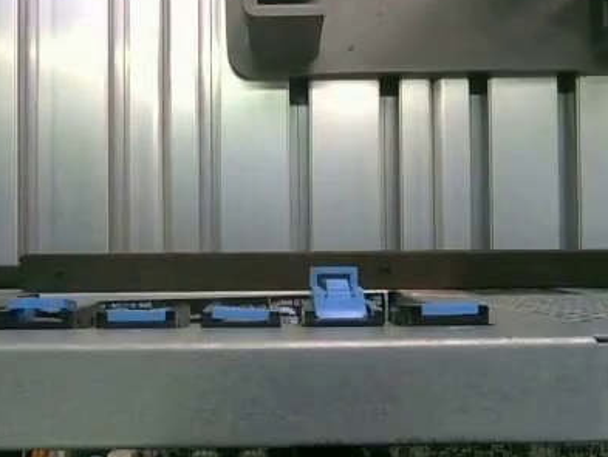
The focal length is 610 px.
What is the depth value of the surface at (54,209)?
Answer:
The depth of the surface at (54,209) is 262 mm.
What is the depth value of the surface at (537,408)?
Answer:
The depth of the surface at (537,408) is 97 mm.
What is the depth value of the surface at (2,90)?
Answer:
The depth of the surface at (2,90) is 264 mm.
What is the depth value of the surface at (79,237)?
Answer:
The depth of the surface at (79,237) is 262 mm.
